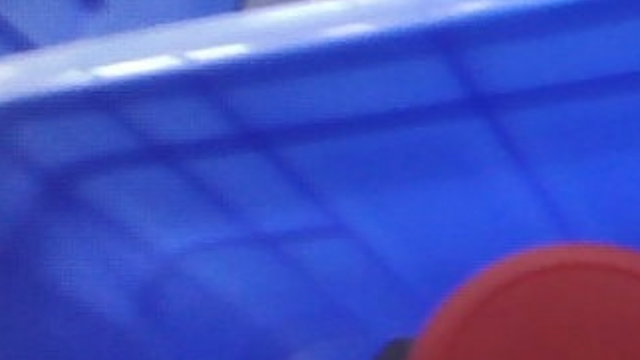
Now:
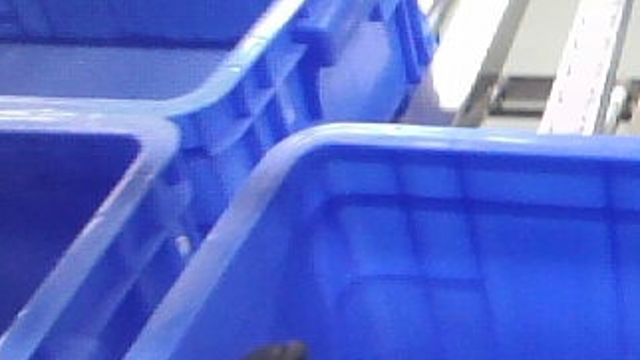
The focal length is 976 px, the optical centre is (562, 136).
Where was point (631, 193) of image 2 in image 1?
[504, 67]
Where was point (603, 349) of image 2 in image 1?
hidden
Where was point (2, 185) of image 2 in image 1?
out of view
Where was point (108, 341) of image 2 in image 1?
out of view
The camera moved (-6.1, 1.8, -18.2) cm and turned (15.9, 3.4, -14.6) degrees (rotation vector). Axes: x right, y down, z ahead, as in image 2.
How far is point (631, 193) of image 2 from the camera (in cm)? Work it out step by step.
Match in image 1: (504, 67)
Lens distortion: small
Without the rotation = (504, 67) rotated by (-15.9, -3.4, 14.6) degrees = (429, 318)
Shift in x = 429 - 631 = -202 px
Pixels from centre = 429 - 562 = -133 px
Depth = (focal length * move right - pixels from centre * move ahead) / shift = (976 * (-6.1) - (-133) * (-18.2)) / (-202) = (-5953.6 - 2420.6) / (-202) = -8374.2 / (-202) = 41.5 cm
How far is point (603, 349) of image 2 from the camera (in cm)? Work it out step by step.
Match in image 1: hidden, so can't triangulate
Depth ≈ 47.2 cm
